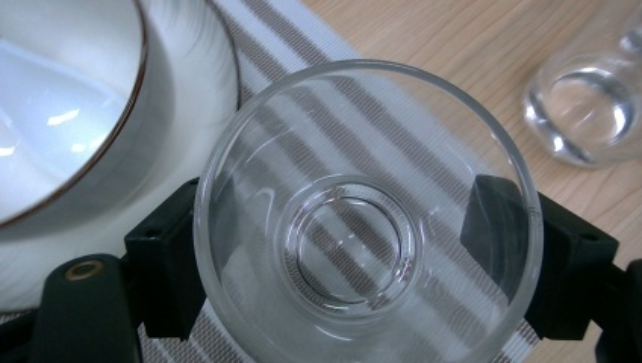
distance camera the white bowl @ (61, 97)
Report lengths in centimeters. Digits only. 14.0
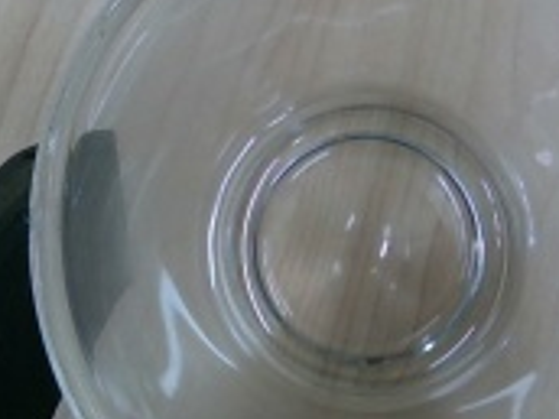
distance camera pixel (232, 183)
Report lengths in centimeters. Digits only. 14.1
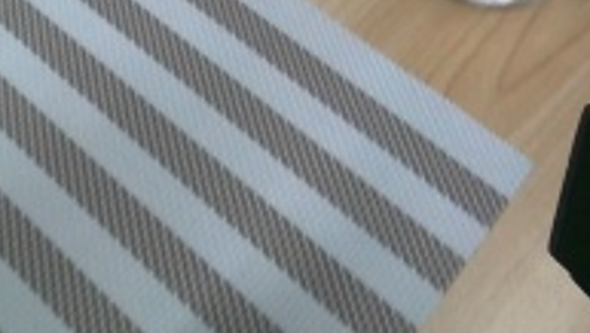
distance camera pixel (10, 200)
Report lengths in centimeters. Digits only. 16.2
